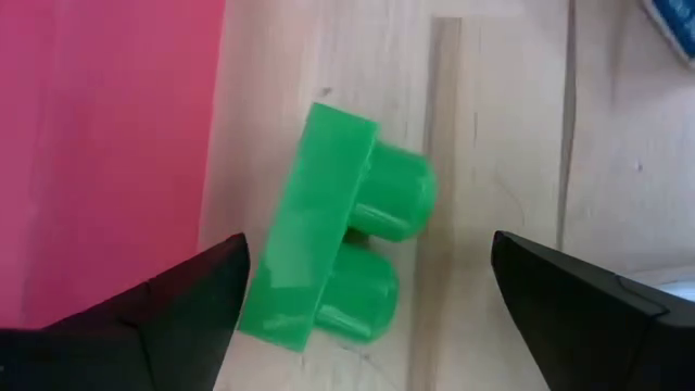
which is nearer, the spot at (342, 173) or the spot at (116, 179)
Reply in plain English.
The spot at (342, 173) is closer to the camera.
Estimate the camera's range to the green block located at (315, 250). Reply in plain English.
It's about 90 millimetres away.
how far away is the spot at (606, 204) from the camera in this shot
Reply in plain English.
Around 110 millimetres.
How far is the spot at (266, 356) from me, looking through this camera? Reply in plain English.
It's roughly 125 millimetres from the lens.
